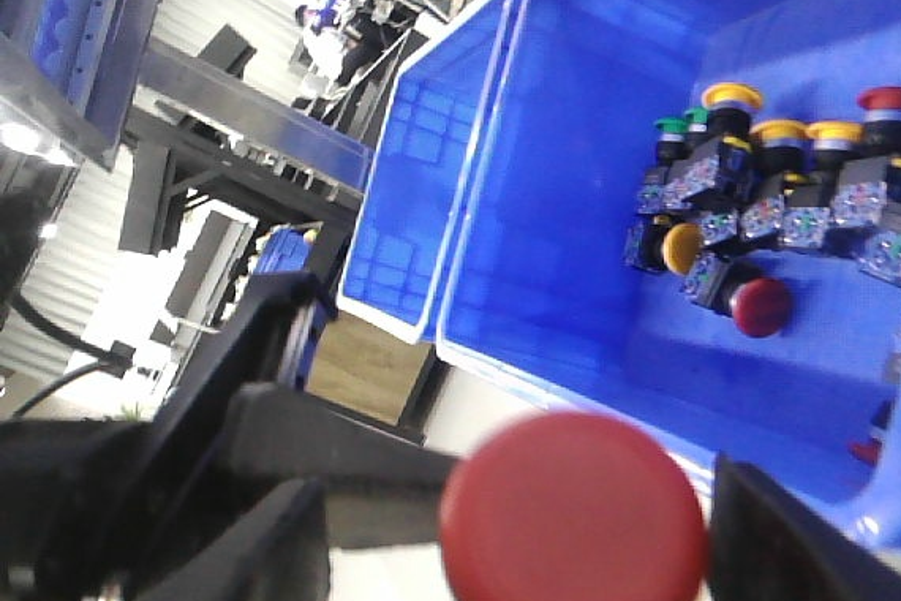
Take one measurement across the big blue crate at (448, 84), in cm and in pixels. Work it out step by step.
Physical size ~ 33.3 cm
Opposite edges: (382, 328), (465, 11)
Size in the image = sqrt((465 - 382)**2 + (328 - 11)**2) = 328 px
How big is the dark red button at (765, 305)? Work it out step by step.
Physical size ~ 4.0 cm
Opposite edges: (732, 317), (792, 297)
Size in the image = sqrt((792 - 732)**2 + (317 - 297)**2) = 63 px
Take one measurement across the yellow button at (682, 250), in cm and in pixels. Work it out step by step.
Physical size ~ 3.7 cm
Opposite edges: (682, 223), (682, 274)
Size in the image = 274 - 223 = 51 px
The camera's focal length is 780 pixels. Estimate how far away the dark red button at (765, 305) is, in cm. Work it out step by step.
Distance = focal length * physical size / size in the image = 780 * 4.0 / 63 = 49.5 cm
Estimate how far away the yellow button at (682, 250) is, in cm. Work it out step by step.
Distance = focal length * physical size / size in the image = 780 * 3.7 / 51 = 56.6 cm
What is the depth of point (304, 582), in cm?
10.4
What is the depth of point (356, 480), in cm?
16.2
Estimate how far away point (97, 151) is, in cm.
81.3
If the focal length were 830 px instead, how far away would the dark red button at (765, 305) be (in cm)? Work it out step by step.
Distance = focal length * physical size / size in the image = 830 * 4.0 / 63 = 52.7 cm
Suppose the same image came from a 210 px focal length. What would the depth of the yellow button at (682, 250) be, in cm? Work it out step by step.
Distance = focal length * physical size / size in the image = 210 * 3.7 / 51 = 15.2 cm
